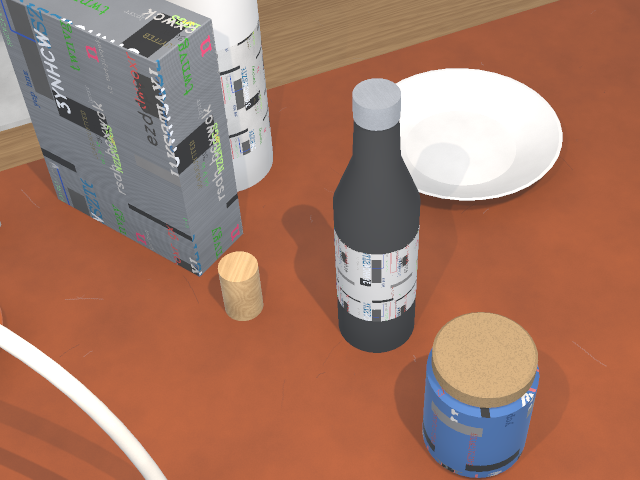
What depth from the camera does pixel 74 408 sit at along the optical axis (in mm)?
729

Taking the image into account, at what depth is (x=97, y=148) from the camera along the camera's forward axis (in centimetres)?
77.1

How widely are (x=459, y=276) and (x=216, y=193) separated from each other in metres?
0.209

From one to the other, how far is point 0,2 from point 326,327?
345 millimetres

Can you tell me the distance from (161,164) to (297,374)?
0.188 meters

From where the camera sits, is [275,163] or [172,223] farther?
[275,163]

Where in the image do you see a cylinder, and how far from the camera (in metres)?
[240, 285], 0.745 metres

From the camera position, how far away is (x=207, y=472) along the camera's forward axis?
2.261 feet

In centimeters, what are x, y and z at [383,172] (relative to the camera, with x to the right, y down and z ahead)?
(4.1, -4.3, 62.9)

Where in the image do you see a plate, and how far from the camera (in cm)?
(475, 134), 90.7 cm

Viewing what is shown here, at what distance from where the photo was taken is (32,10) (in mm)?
696

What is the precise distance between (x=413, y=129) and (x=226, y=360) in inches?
11.85

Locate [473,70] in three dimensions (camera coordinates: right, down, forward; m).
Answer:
(0.147, -0.163, 0.938)

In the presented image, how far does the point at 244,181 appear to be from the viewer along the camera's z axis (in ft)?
2.856

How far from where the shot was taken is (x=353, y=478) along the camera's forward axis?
68.1 cm

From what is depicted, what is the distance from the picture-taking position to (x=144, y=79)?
2.187 feet

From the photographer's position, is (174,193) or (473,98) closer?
(174,193)

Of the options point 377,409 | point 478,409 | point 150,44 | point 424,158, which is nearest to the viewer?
point 478,409

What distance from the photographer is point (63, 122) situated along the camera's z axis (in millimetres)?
777
